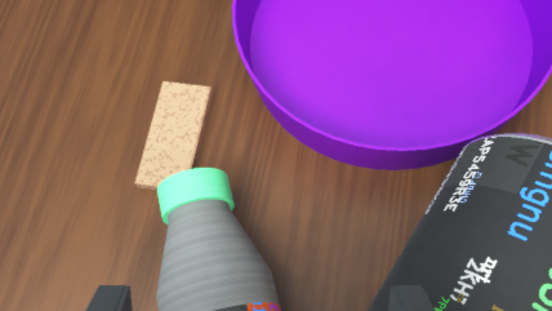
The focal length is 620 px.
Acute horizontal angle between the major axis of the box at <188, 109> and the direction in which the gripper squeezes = 80°
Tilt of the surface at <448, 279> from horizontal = 33°
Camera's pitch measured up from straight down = 25°
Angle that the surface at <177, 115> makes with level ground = 0°
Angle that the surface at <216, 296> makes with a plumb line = 84°
